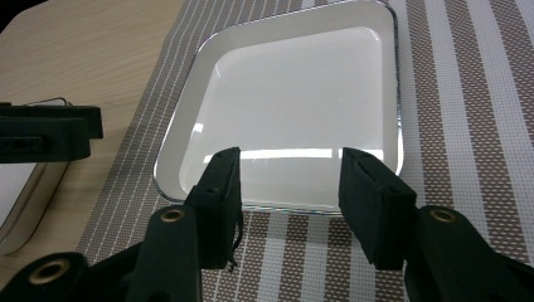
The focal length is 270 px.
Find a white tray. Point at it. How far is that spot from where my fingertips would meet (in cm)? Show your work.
Where the fingertips would meet: at (288, 166), depth ≈ 11.2 cm
White tray: at (290, 97), depth ≈ 19.3 cm
Ahead = object depth − fingertip depth = 19.3 − 11.2 = 8.1 cm
Right of the fingertips ≈ 0.8 cm
Down from the fingertips ≈ -4.4 cm
Distance = √(ahead² + right² + down²) = √(8.1² + 0.8² + (-4.4)²) = 9.3 cm
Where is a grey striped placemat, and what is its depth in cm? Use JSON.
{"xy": [466, 49], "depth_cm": 16.0}
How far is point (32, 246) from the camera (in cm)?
22.3
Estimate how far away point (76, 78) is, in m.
0.336
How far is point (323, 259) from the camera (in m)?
0.136
